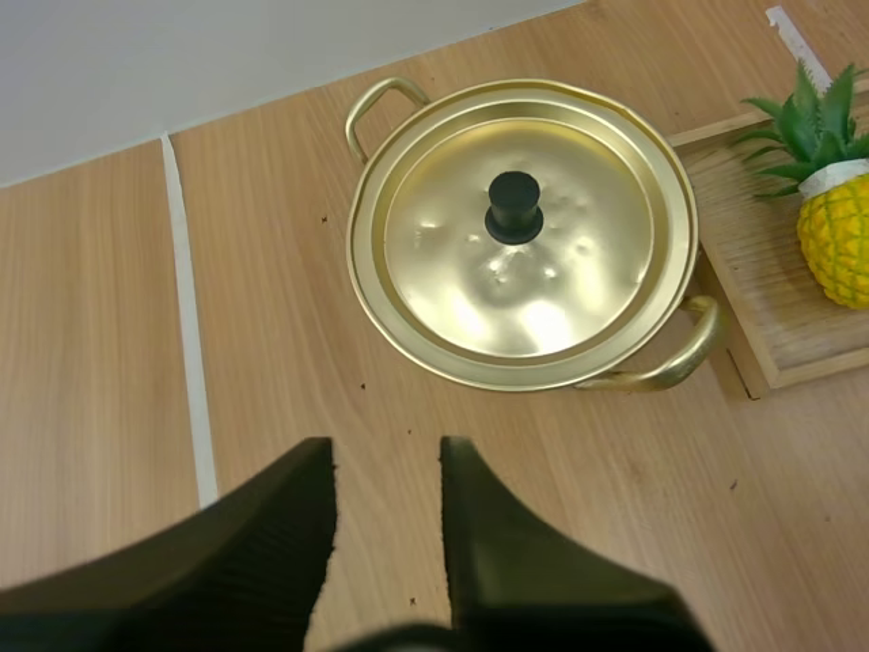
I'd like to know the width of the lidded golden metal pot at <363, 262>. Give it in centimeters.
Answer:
17.1 centimeters.
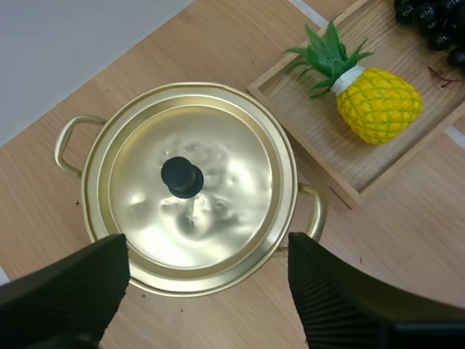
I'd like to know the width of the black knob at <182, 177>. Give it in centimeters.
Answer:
2.4 centimeters.
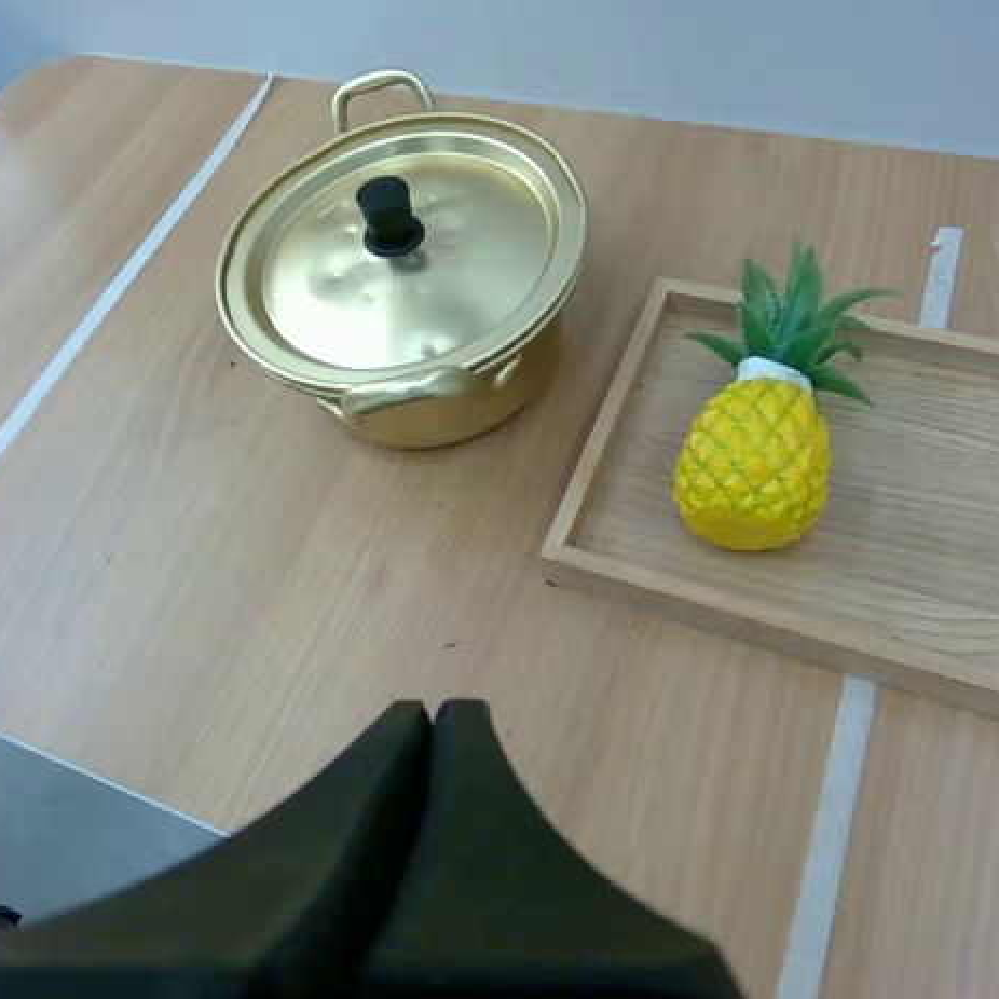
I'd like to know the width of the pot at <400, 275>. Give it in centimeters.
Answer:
16.7 centimeters.
